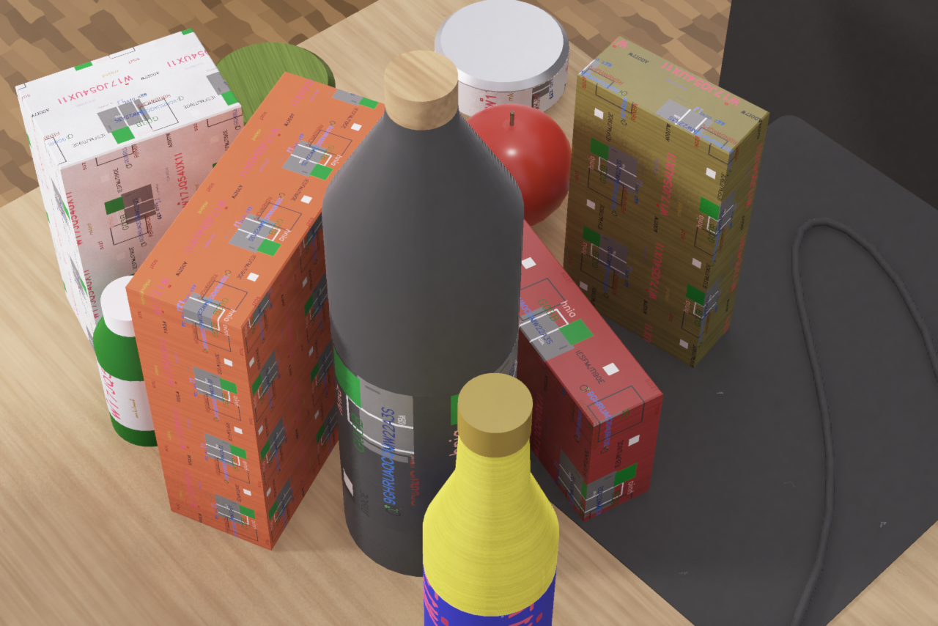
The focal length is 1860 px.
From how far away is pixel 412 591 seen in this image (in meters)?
0.956

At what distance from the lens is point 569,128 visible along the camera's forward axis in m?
1.170

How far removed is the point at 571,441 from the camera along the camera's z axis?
952mm

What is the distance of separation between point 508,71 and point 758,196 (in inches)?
6.75

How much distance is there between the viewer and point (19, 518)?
98.2cm

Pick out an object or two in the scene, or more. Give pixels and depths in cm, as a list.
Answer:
- bottle (491,519): 77.9 cm
- can (505,55): 116.1 cm

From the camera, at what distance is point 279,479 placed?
0.945 metres

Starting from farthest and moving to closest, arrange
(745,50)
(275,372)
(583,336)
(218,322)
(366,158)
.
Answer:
(745,50)
(583,336)
(275,372)
(218,322)
(366,158)

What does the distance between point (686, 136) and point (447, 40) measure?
0.283 metres

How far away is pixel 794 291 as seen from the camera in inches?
42.58

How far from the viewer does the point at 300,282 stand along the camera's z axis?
2.886 feet

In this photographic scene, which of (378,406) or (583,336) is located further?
(583,336)

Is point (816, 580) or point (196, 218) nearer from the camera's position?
point (196, 218)

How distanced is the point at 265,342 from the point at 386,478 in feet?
0.305

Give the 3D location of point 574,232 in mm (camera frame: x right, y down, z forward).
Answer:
(59, -45, 1038)

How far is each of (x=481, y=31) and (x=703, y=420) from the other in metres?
0.305

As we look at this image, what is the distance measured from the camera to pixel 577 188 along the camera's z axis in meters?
1.011

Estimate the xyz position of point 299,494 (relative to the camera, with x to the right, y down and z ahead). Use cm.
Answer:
(-8.9, 9.6, 98.3)
